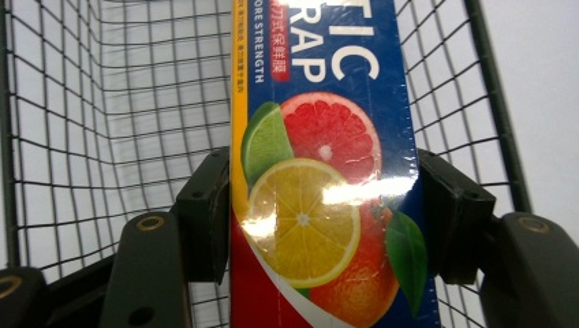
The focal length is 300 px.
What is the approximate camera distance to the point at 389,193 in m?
0.081

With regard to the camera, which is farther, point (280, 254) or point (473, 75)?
point (473, 75)

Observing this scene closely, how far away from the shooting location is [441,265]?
3.03 inches

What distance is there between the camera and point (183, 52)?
0.174 meters

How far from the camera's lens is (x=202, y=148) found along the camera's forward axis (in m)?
0.169

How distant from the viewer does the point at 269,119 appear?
0.280ft

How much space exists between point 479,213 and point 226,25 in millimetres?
166

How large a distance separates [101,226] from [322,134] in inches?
5.43

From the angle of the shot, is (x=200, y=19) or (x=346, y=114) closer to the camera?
(x=346, y=114)

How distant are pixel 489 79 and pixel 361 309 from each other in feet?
0.259

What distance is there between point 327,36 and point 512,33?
16.7cm

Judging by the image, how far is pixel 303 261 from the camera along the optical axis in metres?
0.077

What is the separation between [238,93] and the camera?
0.288 ft

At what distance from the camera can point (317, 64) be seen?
0.089m

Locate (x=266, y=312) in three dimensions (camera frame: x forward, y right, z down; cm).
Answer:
(7.5, -0.6, 3.7)

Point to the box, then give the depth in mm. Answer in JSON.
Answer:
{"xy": [321, 205], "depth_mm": 80}

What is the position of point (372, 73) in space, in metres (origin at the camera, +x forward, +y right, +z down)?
(0.089, 0.025, -0.027)

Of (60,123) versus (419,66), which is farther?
(419,66)
